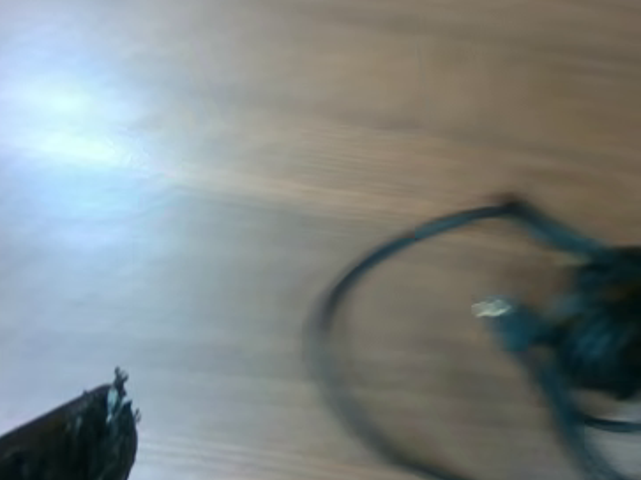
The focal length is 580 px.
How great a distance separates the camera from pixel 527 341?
0.940ft

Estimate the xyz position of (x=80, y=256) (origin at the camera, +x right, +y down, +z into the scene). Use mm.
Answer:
(-114, 8, 299)

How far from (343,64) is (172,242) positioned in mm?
125

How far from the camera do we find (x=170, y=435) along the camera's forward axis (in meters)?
0.29

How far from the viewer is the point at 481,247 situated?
0.29 metres

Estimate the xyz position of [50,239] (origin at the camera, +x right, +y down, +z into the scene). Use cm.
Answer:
(-12.8, -0.1, 30.0)

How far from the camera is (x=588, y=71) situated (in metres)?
0.29

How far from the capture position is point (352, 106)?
0.30 meters

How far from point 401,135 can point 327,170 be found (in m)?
0.04

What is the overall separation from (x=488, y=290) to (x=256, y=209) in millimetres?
125

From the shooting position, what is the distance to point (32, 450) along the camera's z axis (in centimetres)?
7.8

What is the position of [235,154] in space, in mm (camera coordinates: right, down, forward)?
(-41, -43, 298)

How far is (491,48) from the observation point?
0.29 meters

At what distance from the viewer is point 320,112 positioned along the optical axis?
0.972 feet

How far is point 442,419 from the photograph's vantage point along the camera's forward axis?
288 millimetres

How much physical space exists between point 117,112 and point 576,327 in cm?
25.2

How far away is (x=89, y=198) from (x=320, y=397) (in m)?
0.15

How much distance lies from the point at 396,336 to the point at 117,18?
0.21 meters
